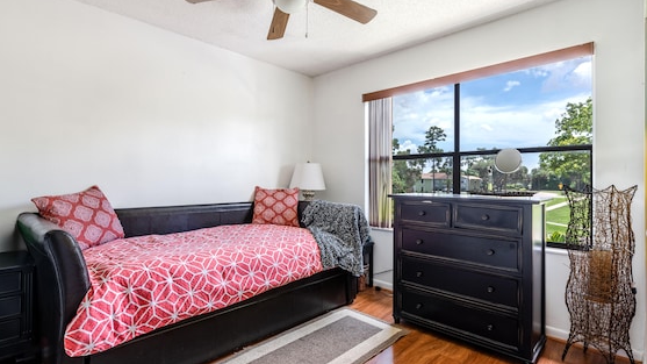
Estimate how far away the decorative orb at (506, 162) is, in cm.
233.4
